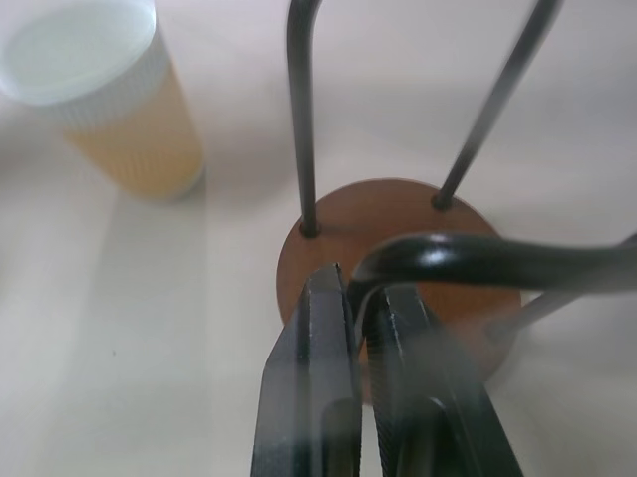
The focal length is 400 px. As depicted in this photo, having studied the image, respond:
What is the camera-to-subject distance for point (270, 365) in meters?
0.065

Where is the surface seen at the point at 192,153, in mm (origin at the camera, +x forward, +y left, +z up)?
(210, 67, 45)

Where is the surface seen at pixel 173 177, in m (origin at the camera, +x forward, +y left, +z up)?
(0.214, 0.079, 0.033)

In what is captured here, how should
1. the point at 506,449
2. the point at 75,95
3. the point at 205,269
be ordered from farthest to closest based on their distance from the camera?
the point at 205,269, the point at 75,95, the point at 506,449

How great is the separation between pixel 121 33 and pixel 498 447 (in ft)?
0.643

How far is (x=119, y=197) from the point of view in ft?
0.755

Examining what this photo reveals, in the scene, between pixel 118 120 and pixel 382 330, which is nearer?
pixel 382 330

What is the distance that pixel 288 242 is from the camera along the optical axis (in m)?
0.194

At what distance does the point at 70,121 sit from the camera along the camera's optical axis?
0.169 m

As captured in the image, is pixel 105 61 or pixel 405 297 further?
pixel 105 61

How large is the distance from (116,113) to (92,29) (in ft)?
0.123

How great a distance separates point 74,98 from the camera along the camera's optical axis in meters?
0.160

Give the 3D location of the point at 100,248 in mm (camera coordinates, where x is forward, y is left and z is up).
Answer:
(214, 120, -6)

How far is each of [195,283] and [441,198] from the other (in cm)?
12.7

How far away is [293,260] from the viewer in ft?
0.618

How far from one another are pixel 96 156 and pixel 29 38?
0.056 metres

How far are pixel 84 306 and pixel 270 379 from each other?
0.575 ft

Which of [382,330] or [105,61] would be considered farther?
[105,61]

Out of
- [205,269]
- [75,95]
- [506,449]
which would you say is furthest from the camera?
[205,269]

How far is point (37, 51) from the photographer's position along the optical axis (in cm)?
16.6

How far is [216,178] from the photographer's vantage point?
0.229 metres

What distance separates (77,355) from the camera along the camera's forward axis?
18.5 cm
